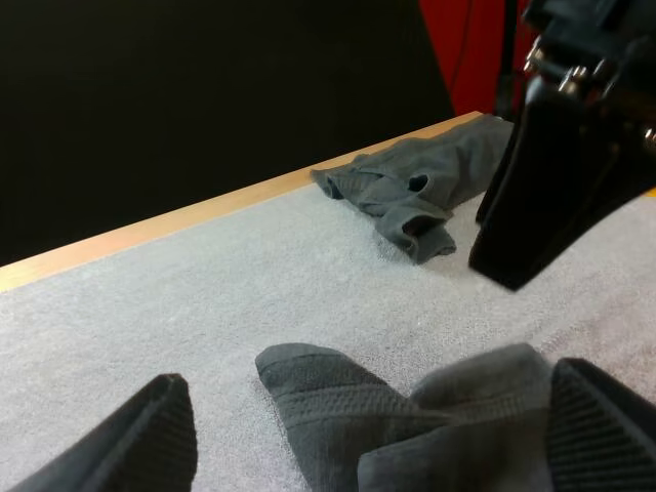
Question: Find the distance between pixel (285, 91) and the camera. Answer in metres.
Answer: Its depth is about 1.242 m.

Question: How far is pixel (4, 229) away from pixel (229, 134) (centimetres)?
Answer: It's about 42.1 cm.

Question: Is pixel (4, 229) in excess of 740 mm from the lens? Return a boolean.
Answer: True

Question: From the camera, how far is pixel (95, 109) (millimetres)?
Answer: 1039 mm, roughly.

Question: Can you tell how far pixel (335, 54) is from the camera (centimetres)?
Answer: That's 128.7 cm.

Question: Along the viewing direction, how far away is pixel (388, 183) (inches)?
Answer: Depth: 29.2 in.

